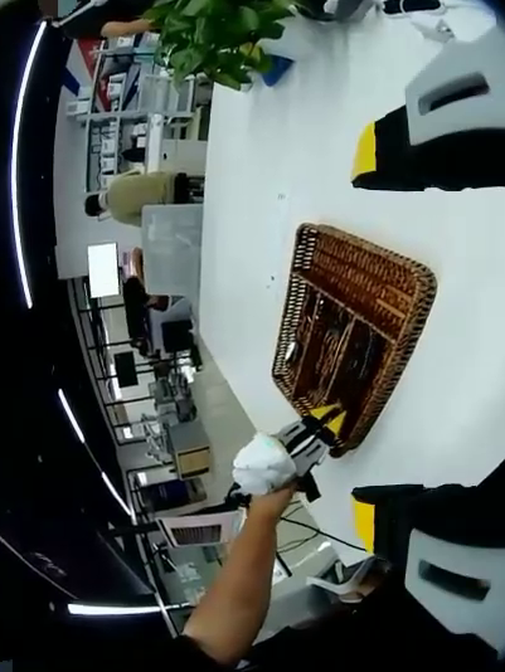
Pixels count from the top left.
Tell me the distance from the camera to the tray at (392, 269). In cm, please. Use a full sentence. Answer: The distance from the camera to the tray at (392, 269) is 32.7cm.
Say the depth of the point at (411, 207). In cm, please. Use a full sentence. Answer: In this image, the depth of the point at (411, 207) is roughly 27.8cm.
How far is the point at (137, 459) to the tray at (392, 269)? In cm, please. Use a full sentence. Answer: The segment joining the point at (137, 459) and the tray at (392, 269) has a length of 684.9cm.
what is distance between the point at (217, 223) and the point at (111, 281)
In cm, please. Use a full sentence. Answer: Going straight from the point at (217, 223) to the point at (111, 281) covers 256.6cm.
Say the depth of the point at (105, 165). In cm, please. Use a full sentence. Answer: The point at (105, 165) appears at a camera distance of 374.0cm.
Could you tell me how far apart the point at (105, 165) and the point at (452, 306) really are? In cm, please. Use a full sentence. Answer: A straight line from the point at (105, 165) to the point at (452, 306) would be 563.5cm long.
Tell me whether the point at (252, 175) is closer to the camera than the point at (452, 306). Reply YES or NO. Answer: NO
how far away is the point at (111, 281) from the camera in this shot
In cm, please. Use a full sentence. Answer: Judging by eye, the point at (111, 281) is 289.7cm from the camera.
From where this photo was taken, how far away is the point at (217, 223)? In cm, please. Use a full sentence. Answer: The z-distance from the camera to the point at (217, 223) is 90.4cm.
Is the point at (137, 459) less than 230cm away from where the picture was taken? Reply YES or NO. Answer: NO
